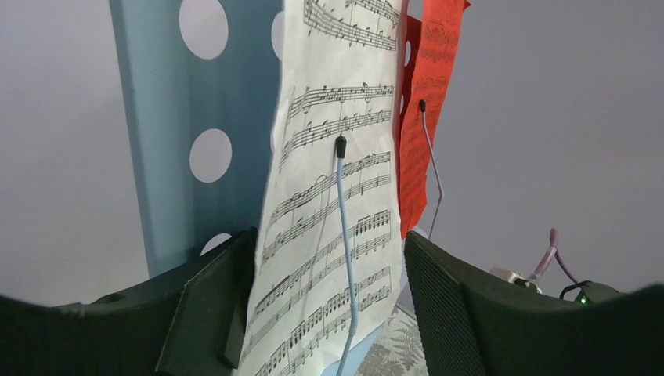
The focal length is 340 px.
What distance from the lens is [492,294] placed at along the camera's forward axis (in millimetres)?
76

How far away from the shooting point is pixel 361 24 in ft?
0.63

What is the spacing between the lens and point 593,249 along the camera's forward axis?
0.72m

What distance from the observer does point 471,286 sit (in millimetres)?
82

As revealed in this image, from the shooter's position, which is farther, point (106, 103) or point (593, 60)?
point (593, 60)

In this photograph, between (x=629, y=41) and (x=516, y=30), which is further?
(x=516, y=30)

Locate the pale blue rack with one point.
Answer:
(164, 117)

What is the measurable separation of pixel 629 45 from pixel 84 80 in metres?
0.91

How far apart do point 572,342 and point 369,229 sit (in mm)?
219

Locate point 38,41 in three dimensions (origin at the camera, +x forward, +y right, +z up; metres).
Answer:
(0.411, -0.363, 0.185)

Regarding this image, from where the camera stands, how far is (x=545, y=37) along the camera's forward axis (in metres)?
0.67

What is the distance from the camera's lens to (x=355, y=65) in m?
0.20

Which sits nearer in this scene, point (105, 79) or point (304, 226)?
point (304, 226)

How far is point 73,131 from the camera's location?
0.49 metres

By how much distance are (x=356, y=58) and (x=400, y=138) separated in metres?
0.12

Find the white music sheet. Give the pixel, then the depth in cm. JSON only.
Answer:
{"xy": [305, 211], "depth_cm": 17.4}

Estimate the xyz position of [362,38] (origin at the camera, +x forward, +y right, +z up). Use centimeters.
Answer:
(19.6, 1.7, 8.9)

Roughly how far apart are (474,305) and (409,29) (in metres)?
0.26

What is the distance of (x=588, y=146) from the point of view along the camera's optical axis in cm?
67.8
